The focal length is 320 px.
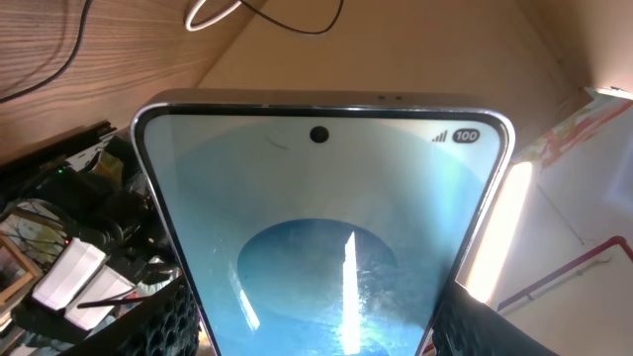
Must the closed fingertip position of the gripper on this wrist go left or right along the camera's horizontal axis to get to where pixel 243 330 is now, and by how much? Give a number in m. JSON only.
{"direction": "left", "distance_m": 0.021}

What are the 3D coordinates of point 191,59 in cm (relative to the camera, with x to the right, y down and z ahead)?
(-26.3, -24.9, 66.5)

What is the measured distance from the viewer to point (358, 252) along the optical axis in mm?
76

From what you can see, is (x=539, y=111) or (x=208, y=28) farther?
(x=539, y=111)

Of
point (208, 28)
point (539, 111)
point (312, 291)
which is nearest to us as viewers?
point (312, 291)

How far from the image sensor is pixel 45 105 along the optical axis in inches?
14.06

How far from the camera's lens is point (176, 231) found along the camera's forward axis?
7.4 cm

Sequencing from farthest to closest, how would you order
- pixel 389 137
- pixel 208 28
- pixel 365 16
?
pixel 365 16 → pixel 208 28 → pixel 389 137

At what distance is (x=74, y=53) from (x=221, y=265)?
1.187 ft

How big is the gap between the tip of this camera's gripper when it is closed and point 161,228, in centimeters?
41.1

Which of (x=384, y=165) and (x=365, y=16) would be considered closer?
(x=384, y=165)

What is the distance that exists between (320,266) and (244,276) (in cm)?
2.0

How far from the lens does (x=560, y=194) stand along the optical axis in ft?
7.930

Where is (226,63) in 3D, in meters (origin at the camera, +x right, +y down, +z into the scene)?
(-0.244, -0.308, 0.854)

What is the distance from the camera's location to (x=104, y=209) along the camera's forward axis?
0.442 metres

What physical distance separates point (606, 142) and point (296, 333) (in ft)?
10.138

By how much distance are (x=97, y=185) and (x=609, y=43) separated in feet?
3.142

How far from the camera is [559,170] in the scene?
242.0cm

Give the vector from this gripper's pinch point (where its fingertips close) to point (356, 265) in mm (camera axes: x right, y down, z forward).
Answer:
(11, -13, -17)

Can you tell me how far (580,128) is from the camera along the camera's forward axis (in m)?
2.360

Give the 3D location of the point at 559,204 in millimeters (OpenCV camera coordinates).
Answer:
(1842, 191, 2413)

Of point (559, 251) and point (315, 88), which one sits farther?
point (559, 251)

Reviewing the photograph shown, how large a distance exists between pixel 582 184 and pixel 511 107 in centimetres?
212.3

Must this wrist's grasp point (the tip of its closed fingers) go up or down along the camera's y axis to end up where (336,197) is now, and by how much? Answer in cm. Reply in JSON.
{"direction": "up", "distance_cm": 3.0}

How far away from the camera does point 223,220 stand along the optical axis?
0.071m

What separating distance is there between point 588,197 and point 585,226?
22.3 centimetres

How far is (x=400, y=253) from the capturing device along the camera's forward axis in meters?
0.076
